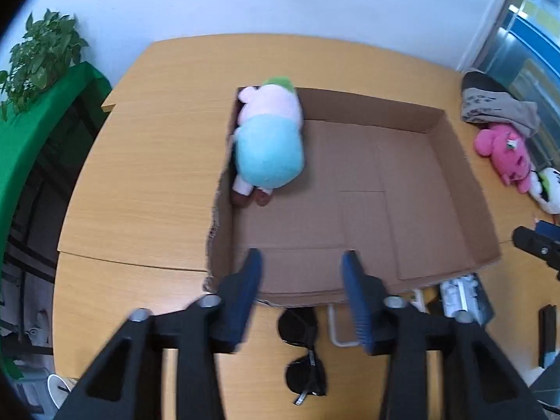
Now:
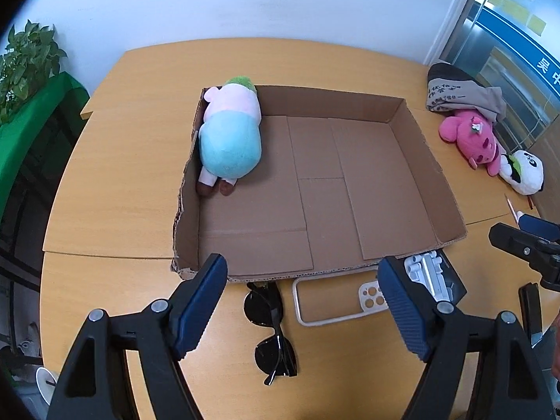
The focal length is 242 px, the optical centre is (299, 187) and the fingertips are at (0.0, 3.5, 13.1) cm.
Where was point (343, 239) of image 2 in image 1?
[381, 257]
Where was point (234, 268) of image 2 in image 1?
[269, 286]
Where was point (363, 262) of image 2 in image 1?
[399, 282]
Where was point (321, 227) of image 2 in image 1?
[360, 244]
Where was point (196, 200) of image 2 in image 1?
[230, 210]
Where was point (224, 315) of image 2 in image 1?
[256, 333]
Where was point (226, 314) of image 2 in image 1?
[258, 332]
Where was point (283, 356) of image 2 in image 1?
[314, 375]
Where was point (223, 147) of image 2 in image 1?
[262, 154]
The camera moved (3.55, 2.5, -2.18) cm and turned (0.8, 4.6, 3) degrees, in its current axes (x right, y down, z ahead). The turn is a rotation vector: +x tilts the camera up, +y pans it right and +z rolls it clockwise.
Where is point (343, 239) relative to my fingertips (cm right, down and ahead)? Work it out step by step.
Match in image 1: (381, 257)
Lens distortion: too large to triangulate
Depth ≈ 37.1 cm
Right of the camera ≈ 6.8 cm
Down from the camera ≈ 8.2 cm
From the fingertips = (right, down, depth) - fingertips = (6.8, 8.2, 37.1) - (0.0, 3.5, 13.1) = (6.8, 4.7, 24.0) cm
Is that point where the fingertips would close? no
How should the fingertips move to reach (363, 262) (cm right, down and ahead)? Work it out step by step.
Match in image 1: (399, 282)
Lens distortion: too large to triangulate
Depth ≈ 35.4 cm
Right of the camera ≈ 9.8 cm
Down from the camera ≈ 11.7 cm
From the fingertips = (right, down, depth) - fingertips = (9.8, 11.7, 35.4) - (0.0, 3.5, 13.1) = (9.8, 8.2, 22.3) cm
Is that point where the fingertips would close? no
